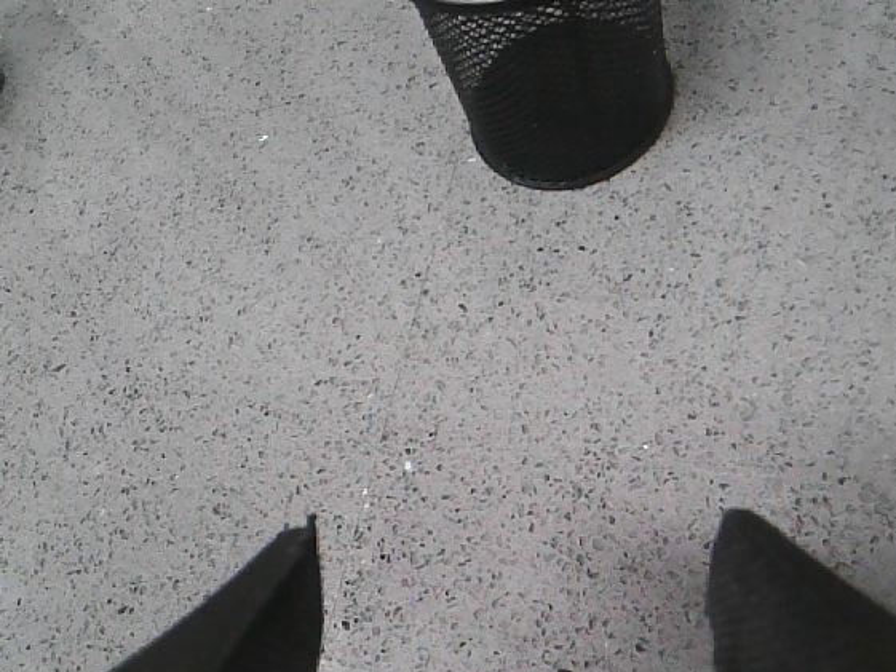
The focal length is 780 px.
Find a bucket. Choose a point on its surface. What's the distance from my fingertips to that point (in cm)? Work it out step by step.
Where the fingertips would meet: at (521, 578), depth ~ 11.7 cm
Bucket: at (551, 88), depth ~ 26.0 cm
Ahead = object depth - fingertip depth = 26.0 - 11.7 = 14.3 cm
Right of the fingertips ~ 1.1 cm
Down from the fingertips ~ -12.4 cm
Straight-line distance = sqrt(ahead**2 + right**2 + down**2) = sqrt(14.3**2 + 1.1**2 + (-12.4)**2) = 19.0 cm
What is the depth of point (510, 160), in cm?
29.9
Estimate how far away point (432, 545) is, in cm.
26.1
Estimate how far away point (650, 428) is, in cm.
25.8
